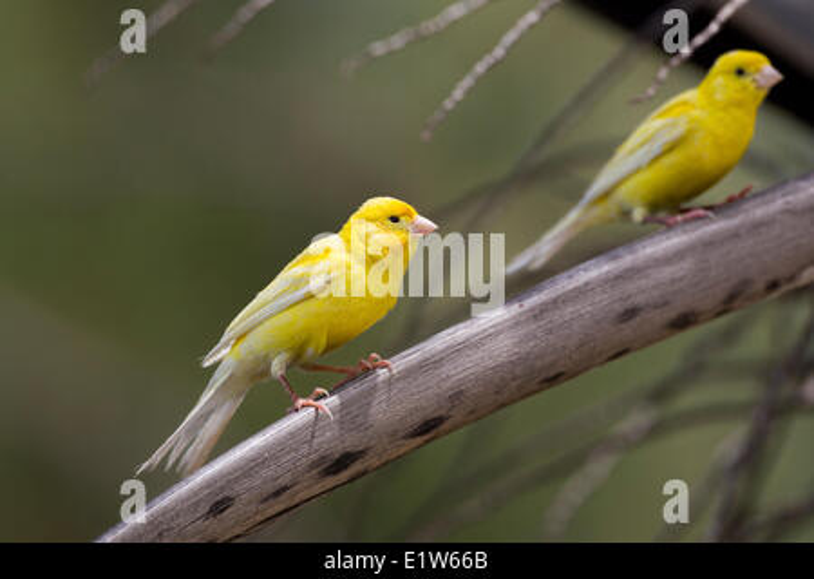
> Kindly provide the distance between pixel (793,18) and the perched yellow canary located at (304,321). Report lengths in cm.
My estimate is 28.9 centimetres.
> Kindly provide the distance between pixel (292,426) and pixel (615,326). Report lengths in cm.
My estimate is 11.1 centimetres.
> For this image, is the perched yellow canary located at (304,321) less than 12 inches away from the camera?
No.
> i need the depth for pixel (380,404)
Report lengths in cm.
The depth is 45.5 centimetres.
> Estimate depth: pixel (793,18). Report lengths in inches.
Roughly 24.5 inches from the viewpoint.
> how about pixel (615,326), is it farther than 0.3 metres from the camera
Yes.
